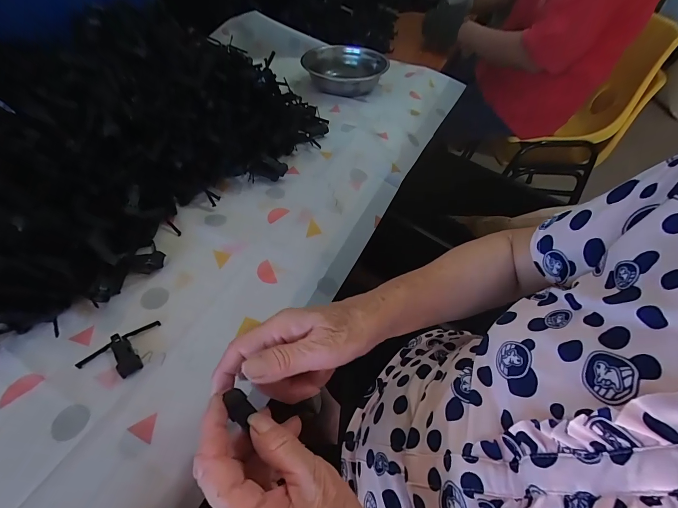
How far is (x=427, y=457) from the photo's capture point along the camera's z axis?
257 millimetres

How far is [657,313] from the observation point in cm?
17.5

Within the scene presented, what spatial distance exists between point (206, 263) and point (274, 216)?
12.0 centimetres

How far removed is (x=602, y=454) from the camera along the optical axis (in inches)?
6.70

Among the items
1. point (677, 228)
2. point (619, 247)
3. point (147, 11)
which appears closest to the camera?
point (677, 228)

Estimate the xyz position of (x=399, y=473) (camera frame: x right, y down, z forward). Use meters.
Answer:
(0.052, 0.190, 0.279)

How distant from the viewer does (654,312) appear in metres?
0.177

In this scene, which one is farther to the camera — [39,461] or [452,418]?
[39,461]

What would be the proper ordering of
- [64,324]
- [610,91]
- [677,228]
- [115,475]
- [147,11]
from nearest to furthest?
[677,228] → [115,475] → [64,324] → [147,11] → [610,91]

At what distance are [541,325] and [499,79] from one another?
2.823 ft

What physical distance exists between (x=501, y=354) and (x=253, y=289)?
28.6 cm

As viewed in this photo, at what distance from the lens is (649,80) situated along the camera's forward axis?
0.852 meters

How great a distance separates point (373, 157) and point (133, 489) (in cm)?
54.9

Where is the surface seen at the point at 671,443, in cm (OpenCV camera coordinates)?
(14.8, 8.4, 14.4)

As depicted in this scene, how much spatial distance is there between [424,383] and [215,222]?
14.27 inches

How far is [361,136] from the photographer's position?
2.057ft

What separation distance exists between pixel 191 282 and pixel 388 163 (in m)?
0.388

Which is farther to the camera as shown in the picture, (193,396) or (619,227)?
(193,396)

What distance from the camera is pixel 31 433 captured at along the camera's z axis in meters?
0.302

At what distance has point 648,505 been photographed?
144mm

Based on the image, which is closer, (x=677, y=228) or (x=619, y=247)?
(x=677, y=228)

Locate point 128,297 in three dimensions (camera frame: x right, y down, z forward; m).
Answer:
(-0.261, 0.054, 0.401)

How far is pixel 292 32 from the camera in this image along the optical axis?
0.867 m
